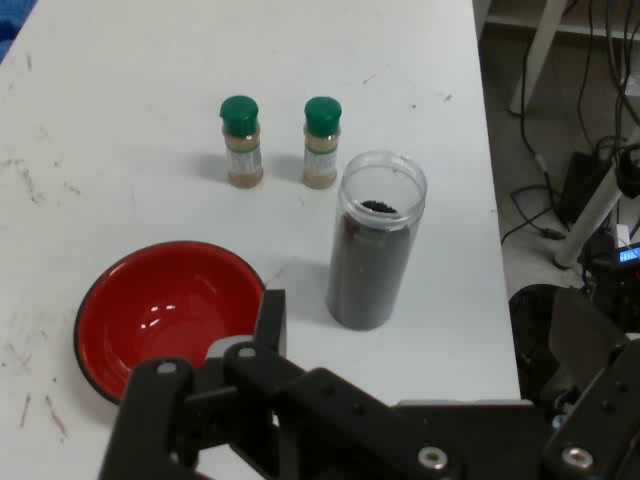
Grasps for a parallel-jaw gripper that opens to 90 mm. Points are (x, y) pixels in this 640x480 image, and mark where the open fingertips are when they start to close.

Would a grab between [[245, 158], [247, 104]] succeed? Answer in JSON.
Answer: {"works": true}

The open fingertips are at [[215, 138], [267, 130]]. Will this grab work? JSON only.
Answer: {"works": true}

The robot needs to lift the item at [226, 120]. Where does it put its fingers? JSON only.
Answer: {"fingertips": [[211, 132], [270, 128]]}

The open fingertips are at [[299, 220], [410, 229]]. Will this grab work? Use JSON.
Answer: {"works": false, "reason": "finger_hits_object"}

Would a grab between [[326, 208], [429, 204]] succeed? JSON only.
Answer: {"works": true}

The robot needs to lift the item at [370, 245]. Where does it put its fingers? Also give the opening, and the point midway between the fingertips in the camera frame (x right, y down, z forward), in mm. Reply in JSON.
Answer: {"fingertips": [[324, 197], [435, 219]], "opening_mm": 84, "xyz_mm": [44, -23, 452]}

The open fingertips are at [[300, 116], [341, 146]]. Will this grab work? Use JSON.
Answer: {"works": true}

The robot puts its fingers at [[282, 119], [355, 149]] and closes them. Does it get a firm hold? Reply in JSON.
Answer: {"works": true}

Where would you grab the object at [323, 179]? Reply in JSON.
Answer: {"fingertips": [[292, 129], [350, 132]]}

